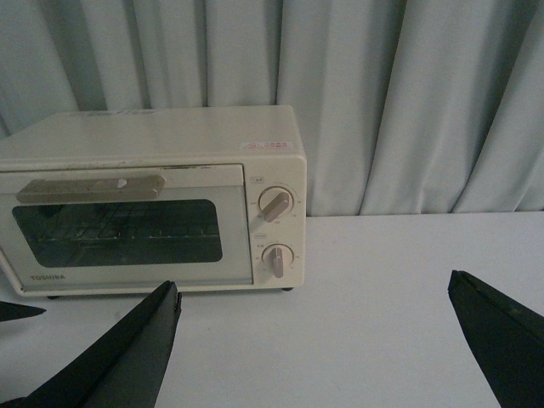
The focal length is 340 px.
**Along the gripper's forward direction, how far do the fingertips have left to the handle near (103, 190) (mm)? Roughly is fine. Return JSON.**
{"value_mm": 201}

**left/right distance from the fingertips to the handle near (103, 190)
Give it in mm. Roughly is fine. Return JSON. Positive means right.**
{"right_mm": -165}

